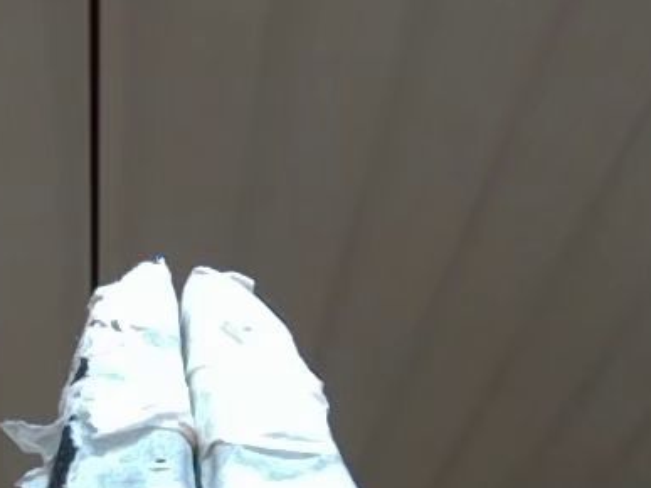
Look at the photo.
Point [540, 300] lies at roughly 51.3 centimeters from the camera.
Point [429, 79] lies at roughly 39.8 centimeters from the camera.
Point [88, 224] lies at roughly 43.4 centimeters from the camera.
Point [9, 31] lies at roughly 35.4 centimeters from the camera.
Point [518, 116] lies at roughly 42.0 centimeters from the camera.
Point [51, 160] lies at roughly 40.2 centimeters from the camera.
